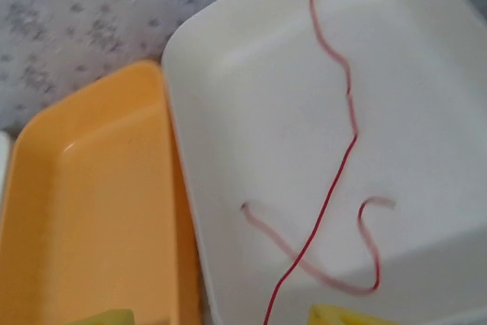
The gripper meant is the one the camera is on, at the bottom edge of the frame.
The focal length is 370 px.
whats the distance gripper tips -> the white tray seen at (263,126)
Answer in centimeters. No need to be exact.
32 cm
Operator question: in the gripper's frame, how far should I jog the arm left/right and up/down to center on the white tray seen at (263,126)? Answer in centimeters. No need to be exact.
5 cm to the right, 4 cm down
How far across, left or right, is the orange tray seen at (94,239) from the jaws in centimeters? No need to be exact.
15 cm to the left
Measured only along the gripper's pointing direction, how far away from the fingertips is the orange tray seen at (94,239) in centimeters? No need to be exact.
31 cm
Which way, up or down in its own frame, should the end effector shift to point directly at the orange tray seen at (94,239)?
down
